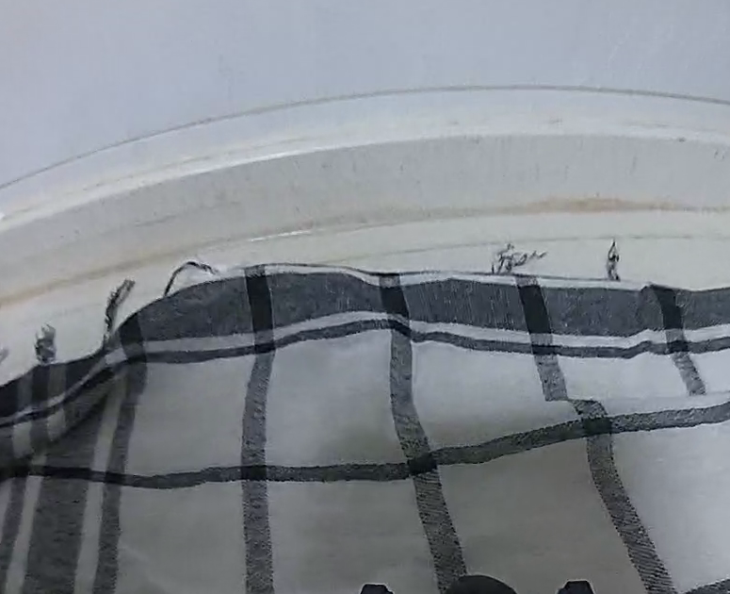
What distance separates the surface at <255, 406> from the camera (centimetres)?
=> 19.7
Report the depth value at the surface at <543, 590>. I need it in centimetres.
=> 13.0
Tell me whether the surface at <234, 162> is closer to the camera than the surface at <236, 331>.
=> nope
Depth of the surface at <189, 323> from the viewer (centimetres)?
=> 22.5
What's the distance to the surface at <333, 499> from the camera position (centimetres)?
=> 16.3
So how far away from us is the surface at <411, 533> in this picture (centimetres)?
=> 15.0
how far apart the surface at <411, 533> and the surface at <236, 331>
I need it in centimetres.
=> 11.3
